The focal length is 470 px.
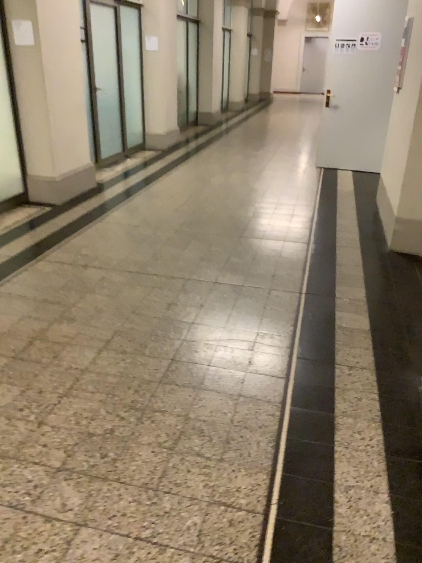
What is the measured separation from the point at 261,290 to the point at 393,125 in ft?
8.52

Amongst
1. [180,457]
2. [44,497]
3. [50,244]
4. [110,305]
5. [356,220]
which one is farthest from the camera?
[356,220]

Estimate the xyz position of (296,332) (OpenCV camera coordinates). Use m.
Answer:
(0.51, 0.34, 2.78)

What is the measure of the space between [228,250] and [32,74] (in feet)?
8.57

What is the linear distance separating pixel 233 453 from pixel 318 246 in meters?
2.51

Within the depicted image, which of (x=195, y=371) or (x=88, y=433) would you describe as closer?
(x=88, y=433)

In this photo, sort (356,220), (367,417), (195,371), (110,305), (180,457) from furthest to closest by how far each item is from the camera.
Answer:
(356,220), (110,305), (195,371), (367,417), (180,457)

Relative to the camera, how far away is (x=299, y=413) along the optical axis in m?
2.15

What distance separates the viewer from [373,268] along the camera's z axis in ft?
12.0

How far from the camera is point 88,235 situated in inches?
167

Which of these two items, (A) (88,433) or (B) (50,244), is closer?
(A) (88,433)

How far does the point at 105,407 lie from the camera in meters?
2.16

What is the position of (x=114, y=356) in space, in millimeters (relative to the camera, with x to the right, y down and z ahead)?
(-516, 436, 2533)

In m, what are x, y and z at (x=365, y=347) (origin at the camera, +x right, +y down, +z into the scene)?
(0.88, 0.41, 2.66)

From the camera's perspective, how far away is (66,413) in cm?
212

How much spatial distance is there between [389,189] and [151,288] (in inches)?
102

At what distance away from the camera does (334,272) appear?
141 inches

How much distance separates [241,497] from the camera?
173cm

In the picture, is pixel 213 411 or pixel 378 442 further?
pixel 213 411

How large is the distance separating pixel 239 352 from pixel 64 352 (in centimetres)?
96

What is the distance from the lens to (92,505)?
1.69m

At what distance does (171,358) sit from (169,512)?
37.4 inches

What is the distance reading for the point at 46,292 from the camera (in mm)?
3195
